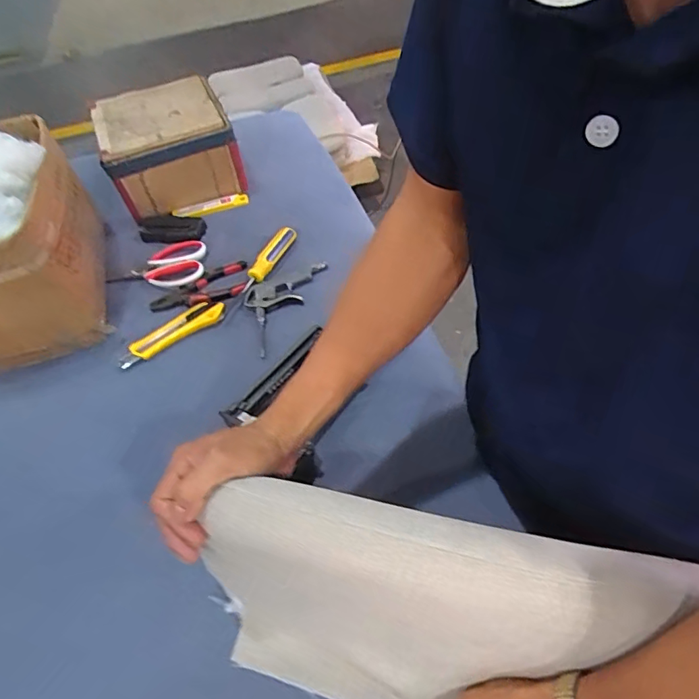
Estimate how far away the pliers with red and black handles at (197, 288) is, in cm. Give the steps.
Opposite edges: (153, 311), (245, 260)
Physical span parallel to the image plane ≈ 16.0 cm
Apparent span = sqrt((245 - 153)^2 + (311 - 260)^2) = 105 px
Focal length ≈ 500 px
Distance = focal length * physical span / apparent span = 500 * 16.0 / 105 = 76.2 cm
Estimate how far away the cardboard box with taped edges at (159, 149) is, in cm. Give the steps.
Opposite edges: (100, 164), (233, 130)
Physical span parallel to the image plane ≈ 24.9 cm
Apparent span = sqrt((233 - 100)^2 + (164 - 130)^2) = 137 px
Distance = focal length * physical span / apparent span = 500 * 24.9 / 137 = 90.9 cm
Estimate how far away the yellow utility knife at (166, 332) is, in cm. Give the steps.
Opposite edges: (119, 363), (226, 306)
Physical span parallel to the image plane ≈ 17.3 cm
Apparent span = sqrt((226 - 119)^2 + (363 - 306)^2) = 121 px
Distance = focal length * physical span / apparent span = 500 * 17.3 / 121 = 71.5 cm
